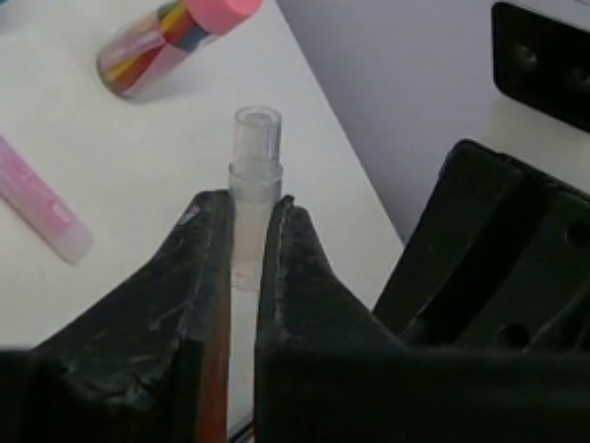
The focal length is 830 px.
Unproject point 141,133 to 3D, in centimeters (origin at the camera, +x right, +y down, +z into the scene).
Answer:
(-10.8, -6.3, 57.9)

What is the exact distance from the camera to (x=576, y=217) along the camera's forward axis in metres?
0.228

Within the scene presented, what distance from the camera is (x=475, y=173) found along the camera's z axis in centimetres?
24.4

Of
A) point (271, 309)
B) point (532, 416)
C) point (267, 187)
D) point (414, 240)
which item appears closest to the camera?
point (532, 416)

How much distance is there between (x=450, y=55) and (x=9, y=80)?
1.403 feet

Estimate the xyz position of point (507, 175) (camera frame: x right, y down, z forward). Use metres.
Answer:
(0.062, -0.014, 0.241)

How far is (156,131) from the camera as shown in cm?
59.2

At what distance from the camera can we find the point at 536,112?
253 millimetres

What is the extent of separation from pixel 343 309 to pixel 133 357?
0.026m

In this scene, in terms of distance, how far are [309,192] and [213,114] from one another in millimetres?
115

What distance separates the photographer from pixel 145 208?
0.555 m

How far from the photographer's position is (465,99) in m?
0.778

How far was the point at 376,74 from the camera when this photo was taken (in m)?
0.813

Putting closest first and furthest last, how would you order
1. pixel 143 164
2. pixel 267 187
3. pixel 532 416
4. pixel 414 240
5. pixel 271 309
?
pixel 532 416 → pixel 271 309 → pixel 267 187 → pixel 414 240 → pixel 143 164

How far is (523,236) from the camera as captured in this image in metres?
0.245

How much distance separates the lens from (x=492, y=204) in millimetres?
238

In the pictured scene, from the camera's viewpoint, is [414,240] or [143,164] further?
[143,164]

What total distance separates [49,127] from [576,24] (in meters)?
0.374

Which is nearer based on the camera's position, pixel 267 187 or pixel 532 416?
pixel 532 416

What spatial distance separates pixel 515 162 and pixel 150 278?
0.571 feet

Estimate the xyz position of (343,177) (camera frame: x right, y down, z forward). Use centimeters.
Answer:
(4.5, -4.2, 76.8)

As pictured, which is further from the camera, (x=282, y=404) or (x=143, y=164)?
(x=143, y=164)

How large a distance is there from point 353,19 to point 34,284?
465mm
